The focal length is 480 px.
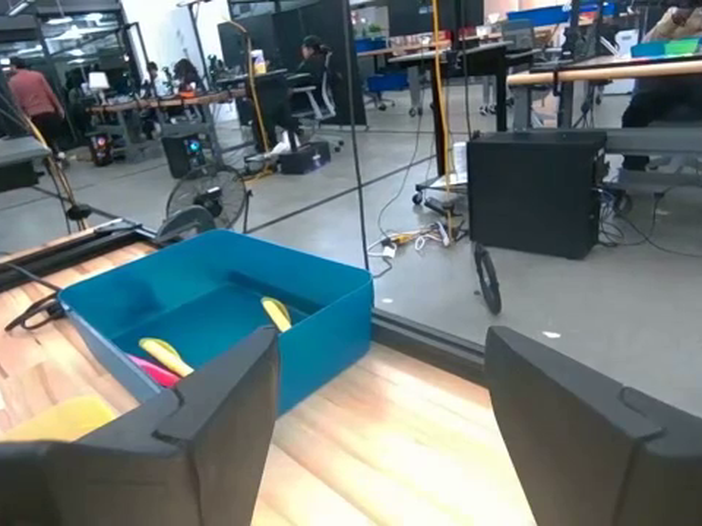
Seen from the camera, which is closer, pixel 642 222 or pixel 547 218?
pixel 547 218

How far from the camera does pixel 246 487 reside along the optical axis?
7.9cm

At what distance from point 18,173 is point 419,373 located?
35.17 inches

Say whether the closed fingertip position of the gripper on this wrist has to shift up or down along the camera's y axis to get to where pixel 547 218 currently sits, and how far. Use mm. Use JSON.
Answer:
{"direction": "up", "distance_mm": 236}

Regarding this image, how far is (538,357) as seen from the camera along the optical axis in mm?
88

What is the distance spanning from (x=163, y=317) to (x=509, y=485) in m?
0.387

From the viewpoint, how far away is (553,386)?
7.9 cm

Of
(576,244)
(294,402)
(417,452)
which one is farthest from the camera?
(576,244)

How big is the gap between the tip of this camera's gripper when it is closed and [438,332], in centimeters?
29.2

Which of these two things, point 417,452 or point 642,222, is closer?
point 417,452

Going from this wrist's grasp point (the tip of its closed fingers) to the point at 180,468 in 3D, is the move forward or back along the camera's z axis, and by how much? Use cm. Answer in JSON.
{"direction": "back", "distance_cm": 5.7}

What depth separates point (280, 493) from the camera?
28.5 centimetres

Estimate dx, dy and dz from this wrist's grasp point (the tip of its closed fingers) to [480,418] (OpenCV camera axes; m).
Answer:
(0.079, 0.085, 0.211)

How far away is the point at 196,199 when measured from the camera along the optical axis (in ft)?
9.777

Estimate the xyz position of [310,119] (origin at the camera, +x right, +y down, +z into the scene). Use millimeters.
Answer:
(-446, -1594, 5266)

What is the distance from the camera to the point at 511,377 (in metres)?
0.093

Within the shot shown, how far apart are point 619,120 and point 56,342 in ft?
9.772

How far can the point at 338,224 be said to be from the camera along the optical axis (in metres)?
3.339

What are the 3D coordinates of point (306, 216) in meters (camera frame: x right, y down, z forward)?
(-0.335, -0.344, 3.566)

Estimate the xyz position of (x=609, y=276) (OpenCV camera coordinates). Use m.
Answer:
(1.179, 0.064, 2.182)

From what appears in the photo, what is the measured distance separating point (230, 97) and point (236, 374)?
5.324 meters

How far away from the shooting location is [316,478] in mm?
292

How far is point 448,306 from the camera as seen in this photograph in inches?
84.07

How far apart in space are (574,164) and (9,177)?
81.80 inches

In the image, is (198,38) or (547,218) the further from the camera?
(198,38)

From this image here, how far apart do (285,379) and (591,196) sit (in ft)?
7.173

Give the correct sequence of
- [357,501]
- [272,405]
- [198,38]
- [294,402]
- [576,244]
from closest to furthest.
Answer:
1. [272,405]
2. [357,501]
3. [294,402]
4. [576,244]
5. [198,38]
